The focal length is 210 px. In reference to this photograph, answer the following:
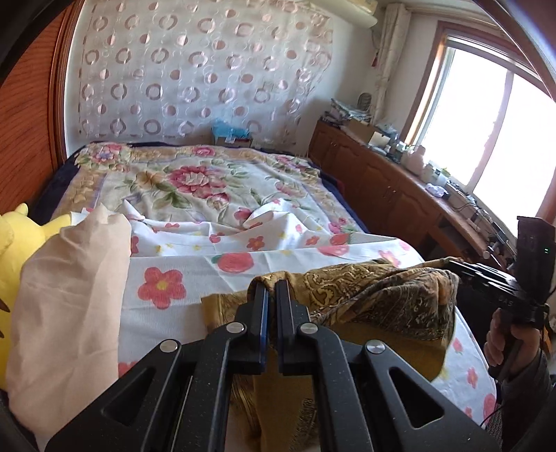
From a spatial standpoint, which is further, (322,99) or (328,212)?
(322,99)

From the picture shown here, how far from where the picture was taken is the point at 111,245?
16.9 cm

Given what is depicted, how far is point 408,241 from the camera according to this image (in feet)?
3.878

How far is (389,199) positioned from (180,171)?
50.84 inches

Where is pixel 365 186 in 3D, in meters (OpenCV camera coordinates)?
(0.701, -0.361, 1.496)

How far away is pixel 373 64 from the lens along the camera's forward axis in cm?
148.7

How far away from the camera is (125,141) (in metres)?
1.371

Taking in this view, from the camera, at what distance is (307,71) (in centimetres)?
148.9

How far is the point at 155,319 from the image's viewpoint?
0.172 m

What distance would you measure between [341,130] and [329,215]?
1186 mm

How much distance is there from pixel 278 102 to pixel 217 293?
1879mm

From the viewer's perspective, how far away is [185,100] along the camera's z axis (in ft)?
4.531

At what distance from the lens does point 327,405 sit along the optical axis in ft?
0.132

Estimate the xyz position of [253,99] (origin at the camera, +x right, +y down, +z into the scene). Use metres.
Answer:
(-0.160, -1.150, 1.576)

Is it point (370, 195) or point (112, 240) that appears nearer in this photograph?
point (112, 240)

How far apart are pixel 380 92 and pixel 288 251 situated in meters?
2.033

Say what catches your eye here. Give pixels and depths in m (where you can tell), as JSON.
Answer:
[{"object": "floral blanket", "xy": [195, 174], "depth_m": 0.883}, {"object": "yellow plush toy", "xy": [21, 250]}, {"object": "cluttered wooden cabinet", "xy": [400, 181], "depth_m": 1.219}]

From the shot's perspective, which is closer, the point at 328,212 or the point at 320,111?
the point at 328,212
